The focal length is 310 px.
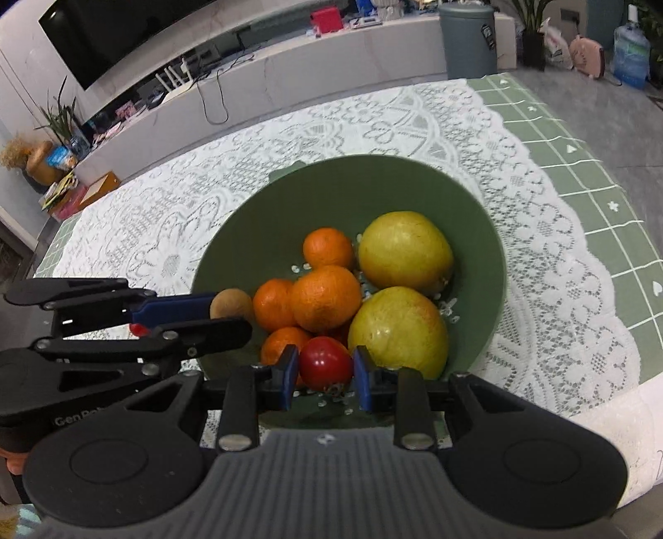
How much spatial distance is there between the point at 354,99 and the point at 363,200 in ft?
1.005

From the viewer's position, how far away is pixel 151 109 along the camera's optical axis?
4.542 feet

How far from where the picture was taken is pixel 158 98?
137.1 cm

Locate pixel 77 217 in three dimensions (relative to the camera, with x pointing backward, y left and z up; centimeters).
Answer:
(-61.9, 66.5, 16.5)

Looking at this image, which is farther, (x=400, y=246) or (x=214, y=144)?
(x=214, y=144)

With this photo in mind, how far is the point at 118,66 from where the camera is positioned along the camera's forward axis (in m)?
1.222

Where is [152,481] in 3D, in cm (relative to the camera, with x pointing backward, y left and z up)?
(-4.0, 3.1, -3.6)

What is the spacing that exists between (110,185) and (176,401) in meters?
2.183

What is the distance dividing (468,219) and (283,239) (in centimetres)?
14.9

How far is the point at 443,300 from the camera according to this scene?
0.731 ft

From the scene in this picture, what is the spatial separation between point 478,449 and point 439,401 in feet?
0.114

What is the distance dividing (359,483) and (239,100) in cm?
168.0

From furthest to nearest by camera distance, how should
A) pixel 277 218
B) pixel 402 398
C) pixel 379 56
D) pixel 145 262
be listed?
pixel 379 56 → pixel 145 262 → pixel 277 218 → pixel 402 398

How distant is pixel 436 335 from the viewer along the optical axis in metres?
0.165

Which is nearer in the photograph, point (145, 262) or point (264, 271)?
point (264, 271)

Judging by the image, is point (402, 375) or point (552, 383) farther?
point (552, 383)

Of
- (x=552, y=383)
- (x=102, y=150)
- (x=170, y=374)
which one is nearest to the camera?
(x=170, y=374)

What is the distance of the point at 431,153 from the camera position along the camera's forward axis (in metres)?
0.322

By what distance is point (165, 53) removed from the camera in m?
1.242

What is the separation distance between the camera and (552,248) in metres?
0.220

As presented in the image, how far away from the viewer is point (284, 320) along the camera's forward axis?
0.222m

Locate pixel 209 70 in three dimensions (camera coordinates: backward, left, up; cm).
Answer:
(-136.1, 65.2, 116.8)

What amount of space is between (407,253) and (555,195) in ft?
0.655
